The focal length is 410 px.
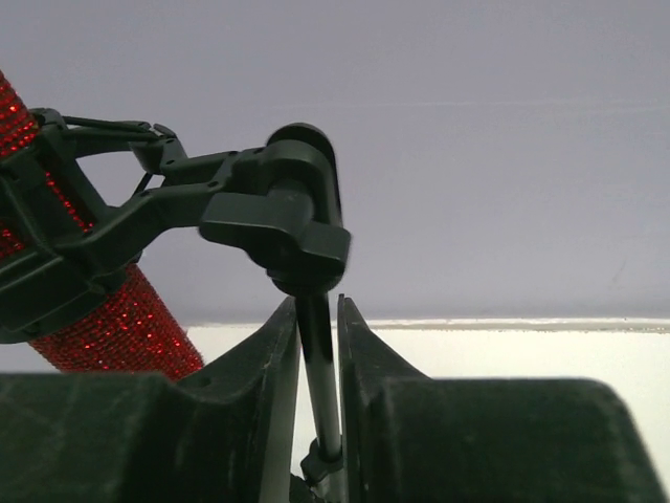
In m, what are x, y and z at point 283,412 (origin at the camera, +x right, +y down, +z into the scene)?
(-0.012, 0.036, 0.093)

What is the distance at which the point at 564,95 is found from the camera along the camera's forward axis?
0.294 meters

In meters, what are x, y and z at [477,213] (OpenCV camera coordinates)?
(0.125, -0.039, 0.365)

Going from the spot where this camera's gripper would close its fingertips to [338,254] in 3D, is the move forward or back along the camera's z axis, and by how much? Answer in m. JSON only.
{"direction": "back", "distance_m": 0.070}

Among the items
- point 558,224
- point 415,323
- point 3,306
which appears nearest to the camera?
point 3,306

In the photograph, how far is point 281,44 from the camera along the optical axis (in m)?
0.279

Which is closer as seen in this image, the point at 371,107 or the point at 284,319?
the point at 284,319

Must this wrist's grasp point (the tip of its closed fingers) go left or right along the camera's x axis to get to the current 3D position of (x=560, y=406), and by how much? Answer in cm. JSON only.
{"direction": "right", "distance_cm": 2.4}

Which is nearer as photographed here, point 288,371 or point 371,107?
point 288,371

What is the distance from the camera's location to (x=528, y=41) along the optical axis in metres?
0.272

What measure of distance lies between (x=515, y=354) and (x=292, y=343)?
37.1 centimetres

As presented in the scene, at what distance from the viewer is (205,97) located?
0.999 feet

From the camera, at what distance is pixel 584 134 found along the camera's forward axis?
314mm

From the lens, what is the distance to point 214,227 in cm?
7.6

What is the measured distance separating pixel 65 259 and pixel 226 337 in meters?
0.360

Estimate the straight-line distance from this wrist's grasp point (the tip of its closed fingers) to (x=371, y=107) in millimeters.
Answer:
206

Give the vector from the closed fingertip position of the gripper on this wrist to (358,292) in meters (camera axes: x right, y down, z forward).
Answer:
(0.028, 0.020, 0.287)

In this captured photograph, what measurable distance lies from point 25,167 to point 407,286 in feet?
1.204

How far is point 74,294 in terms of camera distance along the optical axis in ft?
0.351

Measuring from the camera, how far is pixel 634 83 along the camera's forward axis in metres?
0.287

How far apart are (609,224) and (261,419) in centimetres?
40.1

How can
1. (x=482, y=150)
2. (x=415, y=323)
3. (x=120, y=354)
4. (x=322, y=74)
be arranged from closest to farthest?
(x=120, y=354) < (x=322, y=74) < (x=482, y=150) < (x=415, y=323)

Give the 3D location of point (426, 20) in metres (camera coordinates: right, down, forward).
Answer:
(0.058, -0.154, 0.266)

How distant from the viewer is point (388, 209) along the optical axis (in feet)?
1.200

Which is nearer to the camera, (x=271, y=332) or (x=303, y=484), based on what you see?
(x=271, y=332)

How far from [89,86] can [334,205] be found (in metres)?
0.305

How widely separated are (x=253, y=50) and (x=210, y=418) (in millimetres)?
290
